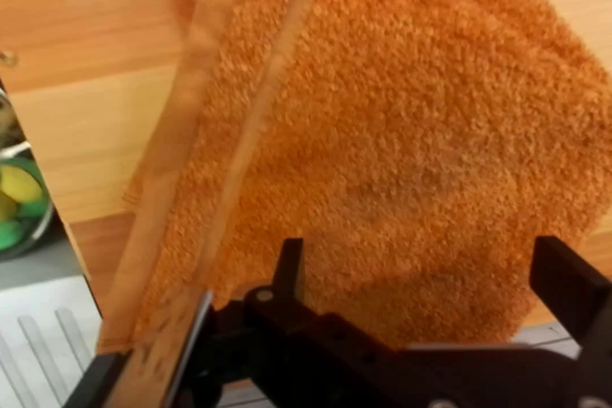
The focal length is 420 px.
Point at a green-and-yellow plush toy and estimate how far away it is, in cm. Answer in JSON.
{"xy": [16, 196], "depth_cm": 25.0}
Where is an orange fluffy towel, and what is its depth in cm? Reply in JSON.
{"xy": [424, 135], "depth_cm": 18.0}
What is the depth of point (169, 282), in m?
0.192
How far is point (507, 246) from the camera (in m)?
0.197
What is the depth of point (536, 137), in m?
0.179
